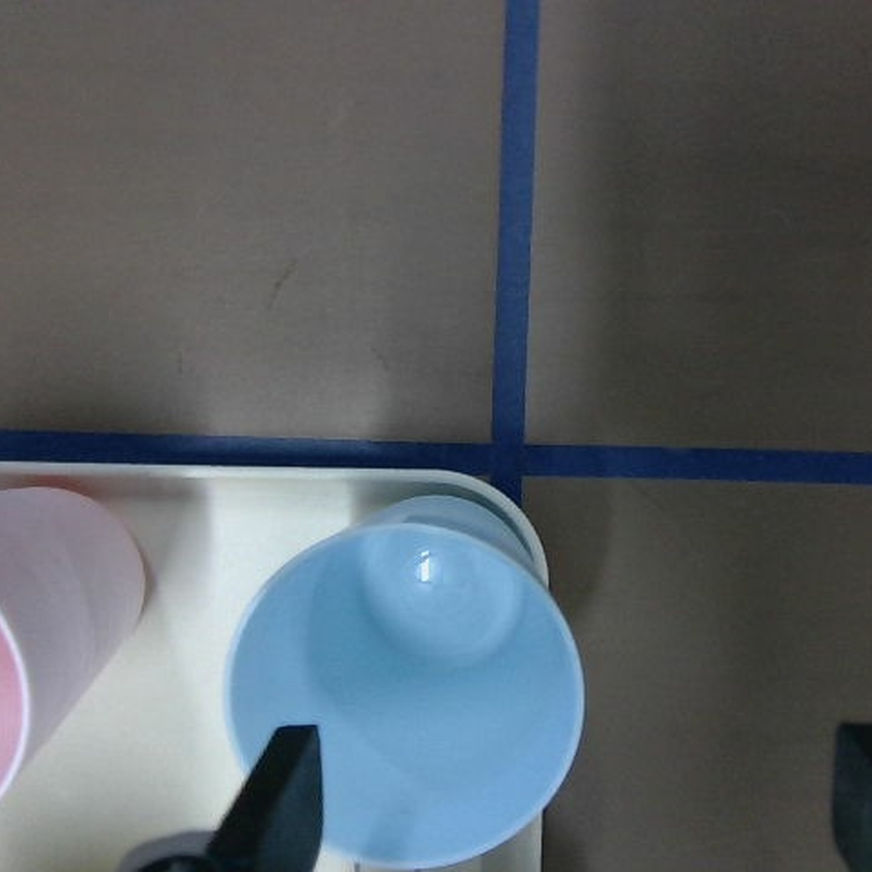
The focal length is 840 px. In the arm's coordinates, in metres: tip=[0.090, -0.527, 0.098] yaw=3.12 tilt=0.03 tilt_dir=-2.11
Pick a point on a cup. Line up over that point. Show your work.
Cup: pixel (37, 571)
Spot straight below the gripper: (575, 685)
Error right in the picture ≈ -0.126 m
Error up in the picture ≈ 0.025 m
Picture right, in the arm's axes = (cos(yaw), sin(yaw)) = (cos(3.12), sin(3.12)) = (-1.000, 0.022)
Picture up, in the arm's axes = (-sin(yaw), cos(yaw)) = (-0.022, -1.000)
Move = error right × picture right + error up × picture up = -0.126 × (-1.000, 0.022) + 0.025 × (-0.022, -1.000) = (0.125, -0.028) m
New position = tip + move = (0.090, -0.527) + (0.125, -0.028) = (0.215, -0.555) m
Distance to move = √(0.125² + (-0.028)²) = 0.128 m
Lined up to begin with (within 0.02 m)? 0.128 ≥ 0.02, so no
